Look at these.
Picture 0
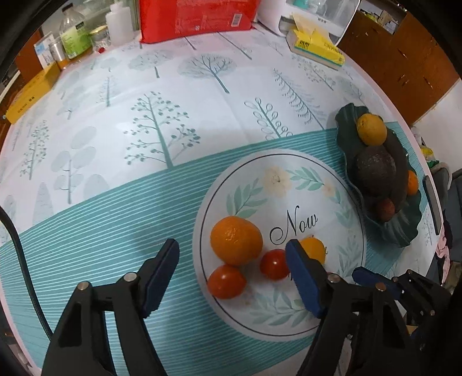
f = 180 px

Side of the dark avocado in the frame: right.
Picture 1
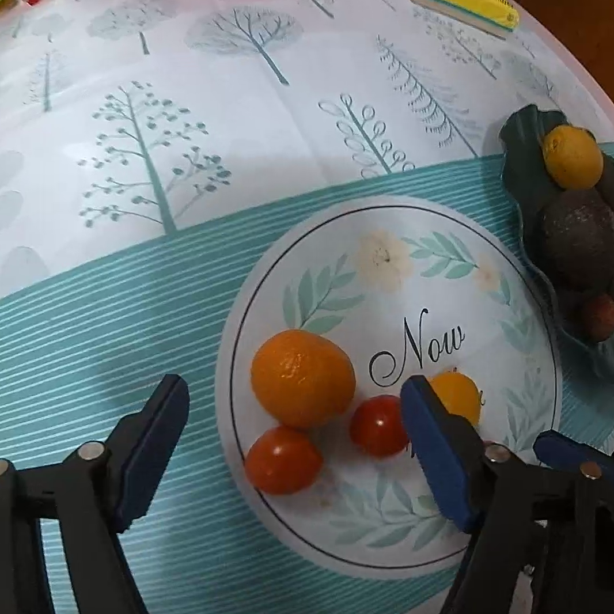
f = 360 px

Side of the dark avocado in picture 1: right.
